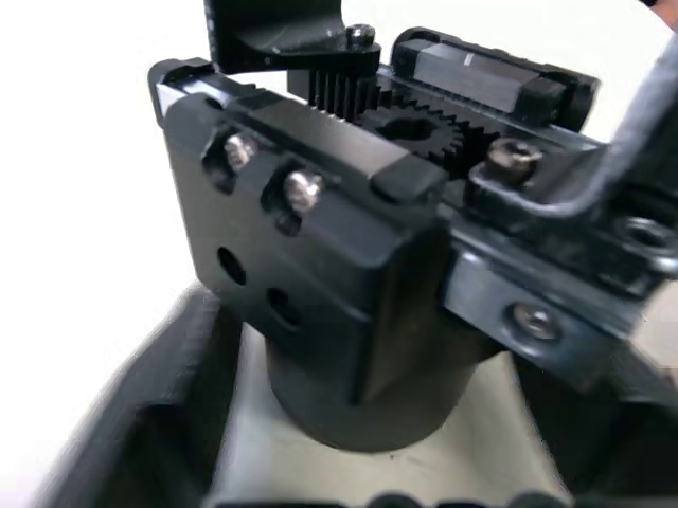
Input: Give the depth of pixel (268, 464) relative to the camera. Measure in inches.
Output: About 3.3in
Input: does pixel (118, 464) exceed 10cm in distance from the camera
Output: No
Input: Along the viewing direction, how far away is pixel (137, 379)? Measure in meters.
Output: About 0.060m
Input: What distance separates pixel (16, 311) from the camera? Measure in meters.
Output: About 0.098m
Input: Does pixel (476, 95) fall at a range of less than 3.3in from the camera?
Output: Yes
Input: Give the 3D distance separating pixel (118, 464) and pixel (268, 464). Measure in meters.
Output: About 0.038m
